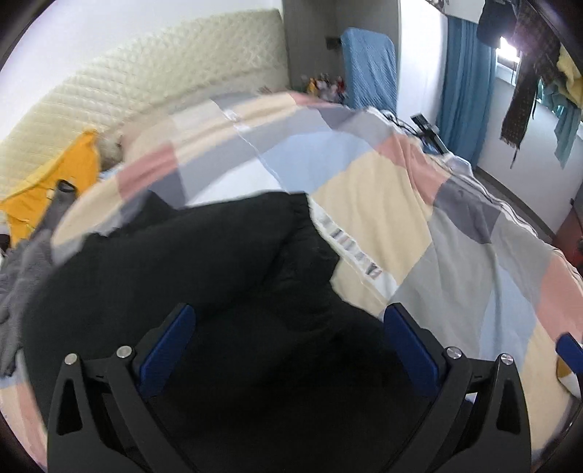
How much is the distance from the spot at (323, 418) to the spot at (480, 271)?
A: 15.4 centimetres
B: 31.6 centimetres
B
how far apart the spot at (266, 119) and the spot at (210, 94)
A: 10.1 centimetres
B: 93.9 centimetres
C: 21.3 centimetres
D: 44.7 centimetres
D
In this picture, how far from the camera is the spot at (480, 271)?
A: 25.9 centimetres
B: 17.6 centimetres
A
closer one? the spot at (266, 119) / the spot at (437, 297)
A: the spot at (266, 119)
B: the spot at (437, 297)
B
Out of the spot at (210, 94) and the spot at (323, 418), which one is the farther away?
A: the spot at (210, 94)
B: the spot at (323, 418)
A
